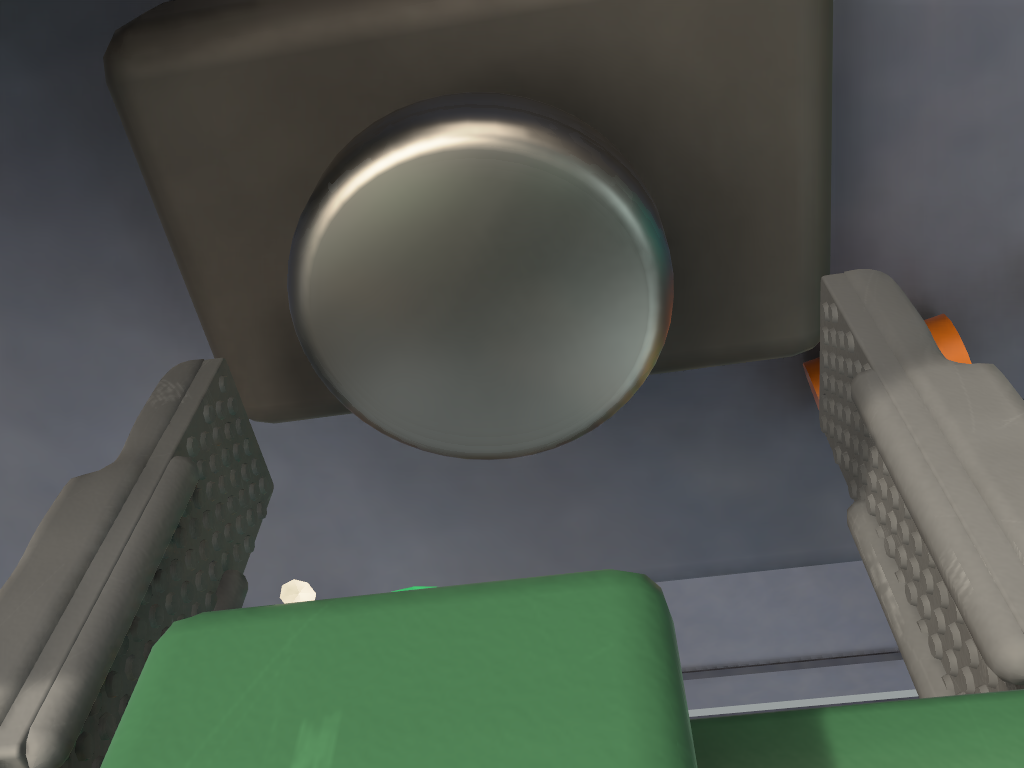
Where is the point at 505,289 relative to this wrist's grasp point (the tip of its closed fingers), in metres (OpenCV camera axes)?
(-0.003, -0.014, -0.025)

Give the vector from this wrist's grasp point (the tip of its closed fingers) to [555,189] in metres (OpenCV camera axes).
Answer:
(0.003, -0.026, -0.033)

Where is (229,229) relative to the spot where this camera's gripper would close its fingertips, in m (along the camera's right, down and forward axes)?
(-0.052, -0.028, 0.009)

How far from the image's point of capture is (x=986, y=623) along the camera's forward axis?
0.289 ft

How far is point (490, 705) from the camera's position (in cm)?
4.9

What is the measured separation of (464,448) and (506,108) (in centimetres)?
5.2

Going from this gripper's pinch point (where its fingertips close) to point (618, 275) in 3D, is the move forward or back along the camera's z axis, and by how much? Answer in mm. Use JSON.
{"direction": "back", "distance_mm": 27}

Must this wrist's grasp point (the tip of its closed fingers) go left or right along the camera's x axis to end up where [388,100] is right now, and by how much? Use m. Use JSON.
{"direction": "left", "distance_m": 0.022}

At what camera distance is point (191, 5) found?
15.9 cm

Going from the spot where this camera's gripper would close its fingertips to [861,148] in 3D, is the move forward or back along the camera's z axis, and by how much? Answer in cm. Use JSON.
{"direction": "forward", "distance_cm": 2.9}

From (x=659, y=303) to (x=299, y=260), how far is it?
0.05 meters

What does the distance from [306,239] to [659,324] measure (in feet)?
0.17

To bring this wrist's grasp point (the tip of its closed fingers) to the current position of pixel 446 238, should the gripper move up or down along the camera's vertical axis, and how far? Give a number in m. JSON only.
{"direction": "up", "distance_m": 0.020}

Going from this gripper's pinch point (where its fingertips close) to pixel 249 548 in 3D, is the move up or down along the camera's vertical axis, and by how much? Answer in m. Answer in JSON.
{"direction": "down", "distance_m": 0.026}

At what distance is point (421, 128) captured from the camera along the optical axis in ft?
0.40

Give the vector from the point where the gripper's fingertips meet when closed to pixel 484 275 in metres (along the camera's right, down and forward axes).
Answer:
(-0.006, -0.016, -0.026)

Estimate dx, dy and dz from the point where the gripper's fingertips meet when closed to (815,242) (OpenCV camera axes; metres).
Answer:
(0.051, -0.026, 0.009)

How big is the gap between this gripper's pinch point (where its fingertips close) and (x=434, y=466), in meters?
0.08

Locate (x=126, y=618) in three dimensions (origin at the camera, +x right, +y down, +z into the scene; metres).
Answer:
(-0.045, 0.027, 0.110)

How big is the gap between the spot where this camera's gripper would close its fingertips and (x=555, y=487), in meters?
0.08
